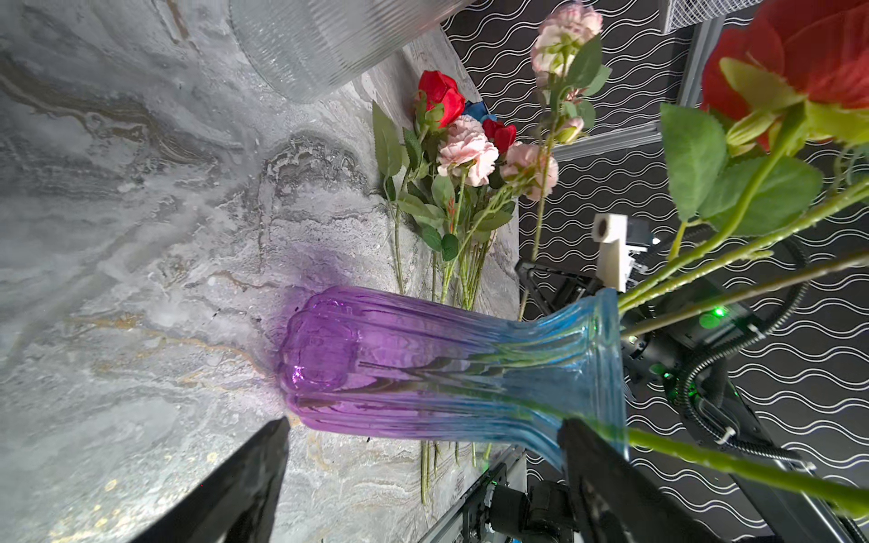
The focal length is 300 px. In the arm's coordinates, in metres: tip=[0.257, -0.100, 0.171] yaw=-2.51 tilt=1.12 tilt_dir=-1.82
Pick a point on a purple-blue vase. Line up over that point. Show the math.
Purple-blue vase: pixel (484, 392)
Going straight down, the gripper lands at: (185, 370)
Error right in the image ~ 0.077 m
Error up in the image ~ -0.008 m
Image right, in the arm's axes = (cos(yaw), sin(yaw)) = (cos(-2.51), sin(-2.51)) = (-0.807, -0.590)
Image up, in the arm's axes = (-sin(yaw), cos(yaw)) = (0.590, -0.807)
Move = error right * image right + error up * image up = 0.077 * (-0.807, -0.590) + (-0.008) * (0.590, -0.807) = (-0.067, -0.039) m
New position = tip + move = (0.257, -0.100) + (-0.067, -0.039) = (0.190, -0.139) m
Distance to move = sqrt((-0.067)**2 + (-0.039)**2) = 0.078 m
Lined up before moving (within 0.02 m)? 0.078 >= 0.02, so no
